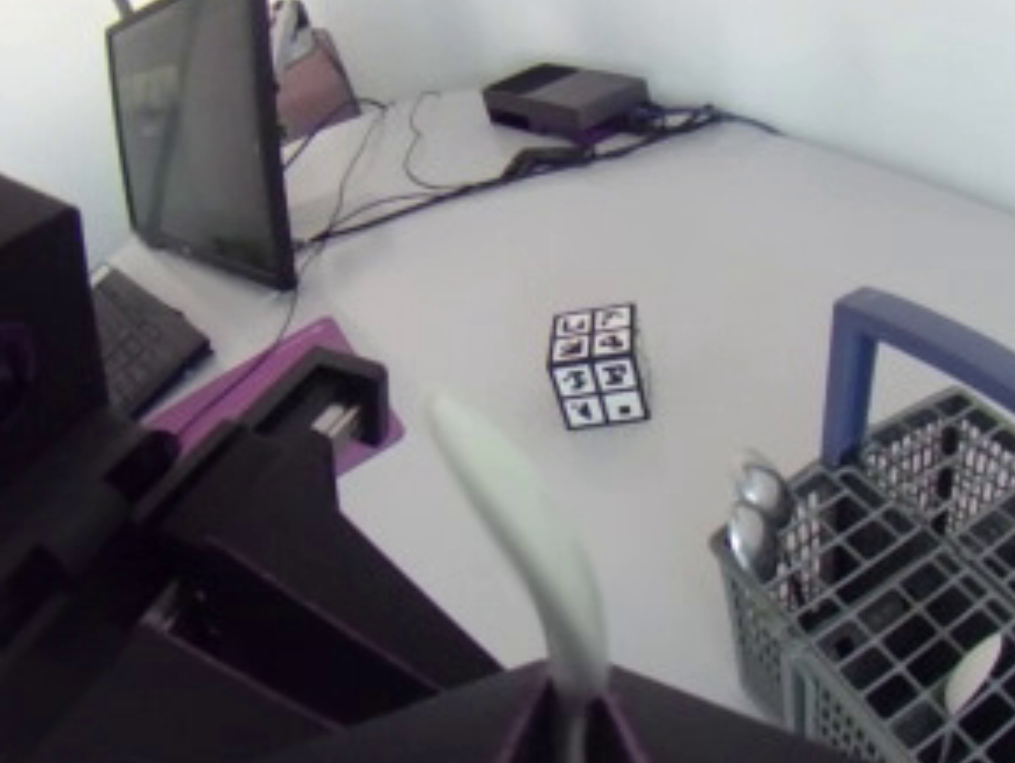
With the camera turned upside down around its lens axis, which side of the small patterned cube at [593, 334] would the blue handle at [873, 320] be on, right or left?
left
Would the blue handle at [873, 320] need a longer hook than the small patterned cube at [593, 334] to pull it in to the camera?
no
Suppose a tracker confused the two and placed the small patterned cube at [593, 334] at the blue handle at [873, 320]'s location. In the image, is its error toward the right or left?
right
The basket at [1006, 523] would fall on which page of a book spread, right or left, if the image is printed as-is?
right
